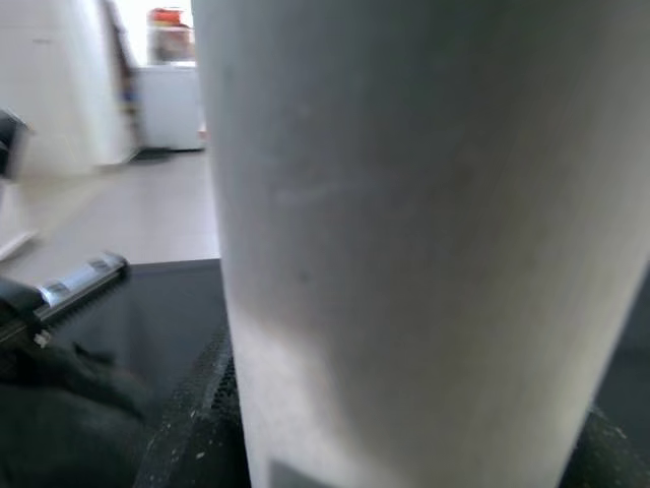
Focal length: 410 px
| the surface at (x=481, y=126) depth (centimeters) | 4 |
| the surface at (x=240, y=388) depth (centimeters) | 6 |
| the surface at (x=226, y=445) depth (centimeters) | 6 |
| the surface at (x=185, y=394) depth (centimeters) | 6 |
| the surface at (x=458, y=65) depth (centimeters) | 4 |
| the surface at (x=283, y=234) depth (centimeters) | 5 |
